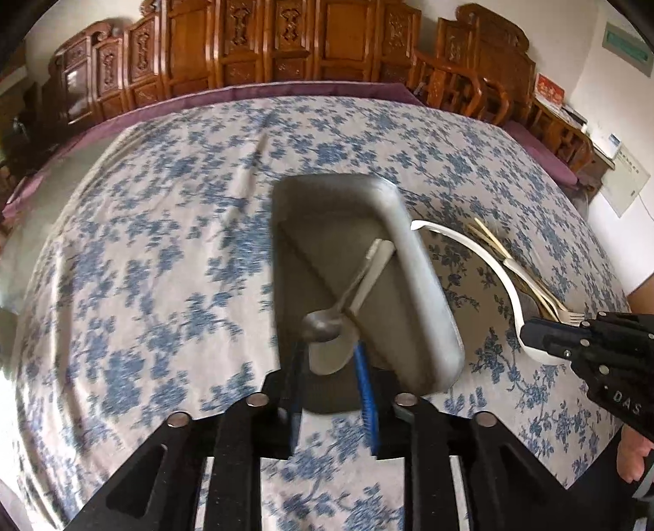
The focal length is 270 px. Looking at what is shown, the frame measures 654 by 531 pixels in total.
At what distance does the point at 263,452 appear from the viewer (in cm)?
6.4

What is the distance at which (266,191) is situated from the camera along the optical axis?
1.028 feet

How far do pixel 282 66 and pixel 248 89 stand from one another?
0.214m

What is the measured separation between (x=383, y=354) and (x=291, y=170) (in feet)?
0.857

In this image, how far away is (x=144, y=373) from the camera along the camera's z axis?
0.575ft

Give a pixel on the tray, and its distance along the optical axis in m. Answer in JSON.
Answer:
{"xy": [423, 292], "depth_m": 0.208}

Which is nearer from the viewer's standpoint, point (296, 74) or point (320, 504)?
point (320, 504)

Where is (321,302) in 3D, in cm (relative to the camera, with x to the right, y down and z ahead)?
(-0.5, 3.2, 22.9)

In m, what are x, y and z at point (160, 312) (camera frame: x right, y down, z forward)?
(-0.157, 0.042, 0.210)

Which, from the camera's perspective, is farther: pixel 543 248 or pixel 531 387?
pixel 543 248

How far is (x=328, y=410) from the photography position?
6.94 inches

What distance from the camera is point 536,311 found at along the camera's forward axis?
232 millimetres

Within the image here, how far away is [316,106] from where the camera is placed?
494 millimetres

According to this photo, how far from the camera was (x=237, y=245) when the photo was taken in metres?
0.260

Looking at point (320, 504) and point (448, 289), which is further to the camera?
point (448, 289)

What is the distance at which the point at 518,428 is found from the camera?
163 mm

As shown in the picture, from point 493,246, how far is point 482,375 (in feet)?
0.542

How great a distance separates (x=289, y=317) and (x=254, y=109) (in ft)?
1.563
